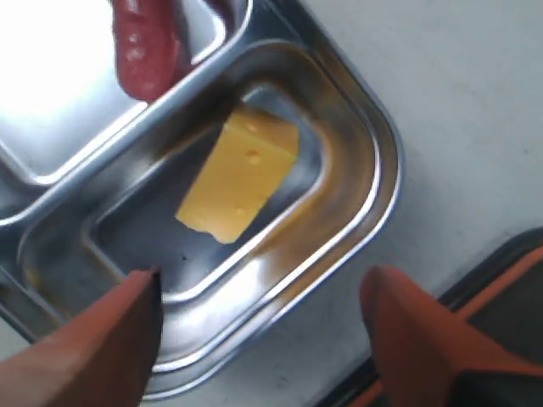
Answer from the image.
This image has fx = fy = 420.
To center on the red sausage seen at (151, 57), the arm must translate left.
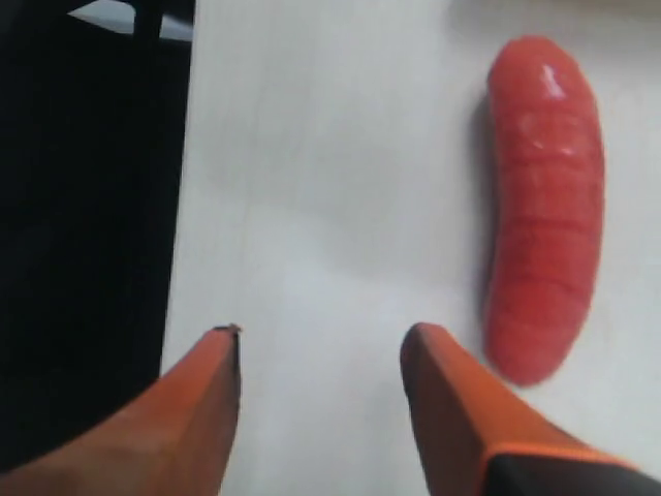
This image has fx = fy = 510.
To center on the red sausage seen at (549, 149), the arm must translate right.
